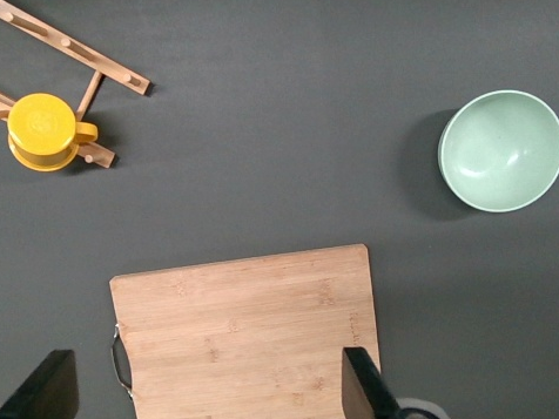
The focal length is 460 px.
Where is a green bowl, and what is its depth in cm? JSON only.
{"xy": [500, 154], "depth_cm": 54.3}
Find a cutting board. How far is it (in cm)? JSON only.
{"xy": [234, 344], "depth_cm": 59.3}
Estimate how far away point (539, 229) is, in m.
0.563
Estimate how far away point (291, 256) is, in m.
0.573
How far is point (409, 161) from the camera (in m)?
0.560
